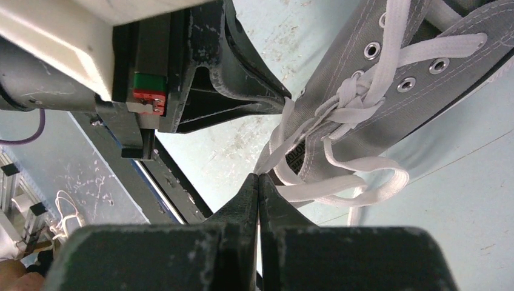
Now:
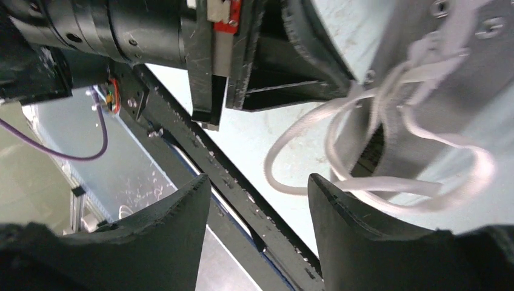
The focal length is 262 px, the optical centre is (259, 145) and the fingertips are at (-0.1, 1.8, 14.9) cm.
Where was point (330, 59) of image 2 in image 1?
[264, 85]
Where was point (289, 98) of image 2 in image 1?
[226, 116]
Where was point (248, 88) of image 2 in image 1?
[180, 121]
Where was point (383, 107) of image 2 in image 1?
[306, 136]
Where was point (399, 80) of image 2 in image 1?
[326, 117]
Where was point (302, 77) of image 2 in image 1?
[236, 102]
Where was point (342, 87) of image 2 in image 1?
[277, 106]
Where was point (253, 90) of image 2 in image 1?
[187, 121]
